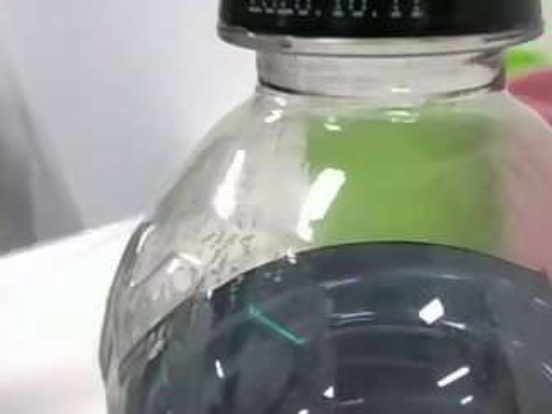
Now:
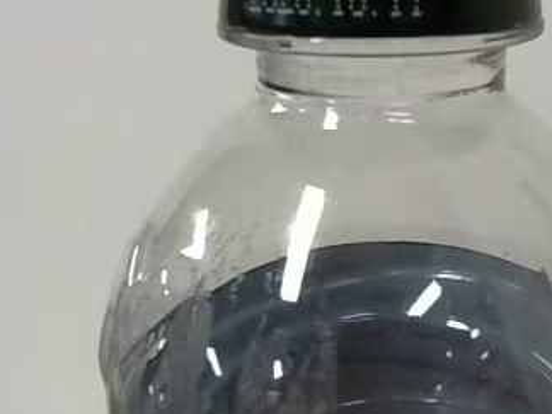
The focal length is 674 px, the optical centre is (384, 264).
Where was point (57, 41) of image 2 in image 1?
out of view
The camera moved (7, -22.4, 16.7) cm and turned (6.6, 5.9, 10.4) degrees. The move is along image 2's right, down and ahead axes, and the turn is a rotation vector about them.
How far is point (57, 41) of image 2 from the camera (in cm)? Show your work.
In image 1: out of view, so can't triangulate
Depth ≈ 36.3 cm
